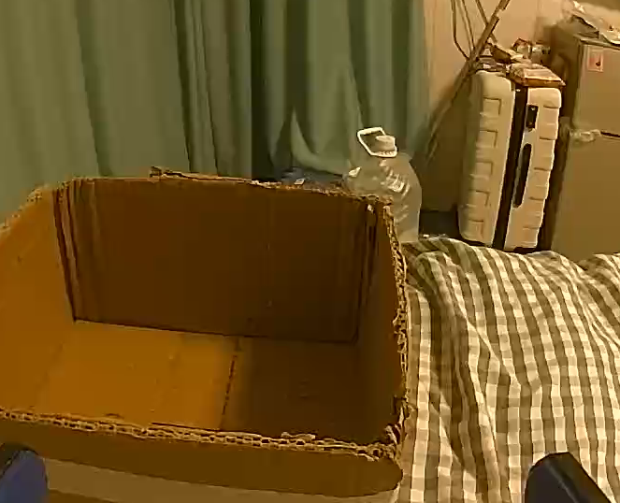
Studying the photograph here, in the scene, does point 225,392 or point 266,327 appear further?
point 266,327

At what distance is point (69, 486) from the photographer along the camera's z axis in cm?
25.4

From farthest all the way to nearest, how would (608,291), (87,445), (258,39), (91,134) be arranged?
(258,39)
(91,134)
(608,291)
(87,445)

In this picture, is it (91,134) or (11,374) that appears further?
(91,134)

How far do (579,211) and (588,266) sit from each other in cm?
156.2

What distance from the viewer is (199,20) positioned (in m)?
2.094

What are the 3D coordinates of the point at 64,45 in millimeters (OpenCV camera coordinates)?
(-723, -622, 1530)

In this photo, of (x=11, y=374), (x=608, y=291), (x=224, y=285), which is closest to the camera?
(x=11, y=374)

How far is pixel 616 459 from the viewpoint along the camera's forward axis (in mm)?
382

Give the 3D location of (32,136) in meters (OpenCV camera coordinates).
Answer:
(-0.767, -0.329, 1.452)

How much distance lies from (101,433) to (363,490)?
0.424ft

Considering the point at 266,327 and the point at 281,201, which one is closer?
the point at 281,201

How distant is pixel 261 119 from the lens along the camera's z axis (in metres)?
2.220

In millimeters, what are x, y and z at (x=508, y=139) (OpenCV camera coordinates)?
(670, -380, 1848)

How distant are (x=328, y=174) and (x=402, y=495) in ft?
4.728

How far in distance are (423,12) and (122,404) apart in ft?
6.644

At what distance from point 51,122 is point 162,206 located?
1.322m

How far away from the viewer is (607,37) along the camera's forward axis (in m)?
1.794

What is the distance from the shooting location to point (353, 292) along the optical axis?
18.55 inches

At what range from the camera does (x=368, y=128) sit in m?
2.229

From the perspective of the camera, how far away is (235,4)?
202.6 centimetres

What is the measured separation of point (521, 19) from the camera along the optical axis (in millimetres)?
2037

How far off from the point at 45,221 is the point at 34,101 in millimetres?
1211
